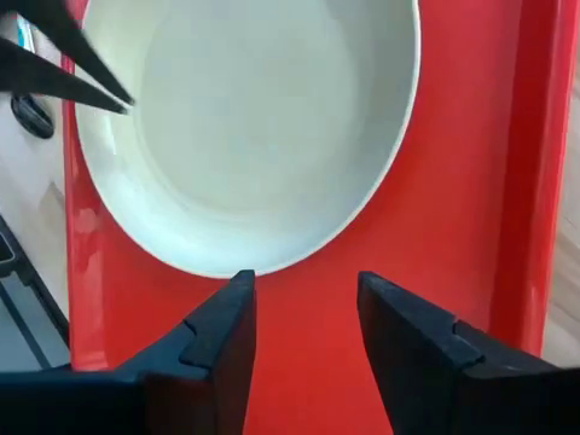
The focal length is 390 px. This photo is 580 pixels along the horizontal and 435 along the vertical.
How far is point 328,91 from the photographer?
0.244 m

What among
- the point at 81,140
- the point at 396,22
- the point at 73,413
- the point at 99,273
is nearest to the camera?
the point at 73,413

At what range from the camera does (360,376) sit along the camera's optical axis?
25.5 centimetres

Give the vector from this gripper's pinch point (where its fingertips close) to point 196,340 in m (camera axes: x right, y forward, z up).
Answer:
(-0.023, -0.043, -0.002)

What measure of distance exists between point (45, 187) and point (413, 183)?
347 millimetres

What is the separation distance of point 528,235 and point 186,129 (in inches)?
9.00

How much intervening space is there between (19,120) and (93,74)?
0.671ft

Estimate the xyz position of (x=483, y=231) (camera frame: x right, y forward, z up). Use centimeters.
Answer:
(10.5, 21.7, -0.8)

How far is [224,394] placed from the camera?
0.066 meters

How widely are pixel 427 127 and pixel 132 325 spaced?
0.286 meters

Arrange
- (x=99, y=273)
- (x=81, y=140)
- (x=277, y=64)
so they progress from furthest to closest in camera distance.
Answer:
(x=99, y=273) → (x=81, y=140) → (x=277, y=64)

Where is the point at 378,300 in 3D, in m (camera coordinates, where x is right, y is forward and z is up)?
(0.020, 0.088, -0.018)

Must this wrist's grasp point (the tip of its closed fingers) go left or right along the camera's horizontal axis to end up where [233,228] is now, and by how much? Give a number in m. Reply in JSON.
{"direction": "left", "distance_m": 0.046}

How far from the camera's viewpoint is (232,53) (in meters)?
0.268

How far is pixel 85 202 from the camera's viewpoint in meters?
0.342

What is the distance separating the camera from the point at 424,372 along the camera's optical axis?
0.228 feet

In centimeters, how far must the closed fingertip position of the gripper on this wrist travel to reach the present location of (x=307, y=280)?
15.7

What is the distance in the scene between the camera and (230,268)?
0.847 ft

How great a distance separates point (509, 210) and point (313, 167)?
0.368 ft

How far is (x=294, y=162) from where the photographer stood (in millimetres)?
258

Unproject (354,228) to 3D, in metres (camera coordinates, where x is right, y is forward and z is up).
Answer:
(0.040, 0.247, -0.007)

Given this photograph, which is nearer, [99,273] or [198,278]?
[198,278]

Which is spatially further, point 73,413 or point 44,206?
point 44,206

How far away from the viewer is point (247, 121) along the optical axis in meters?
0.270

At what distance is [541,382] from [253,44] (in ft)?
0.855

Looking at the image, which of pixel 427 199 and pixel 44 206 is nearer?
pixel 427 199

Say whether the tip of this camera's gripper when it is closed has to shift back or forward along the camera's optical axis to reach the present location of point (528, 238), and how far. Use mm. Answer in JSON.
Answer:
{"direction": "forward", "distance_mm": 88}
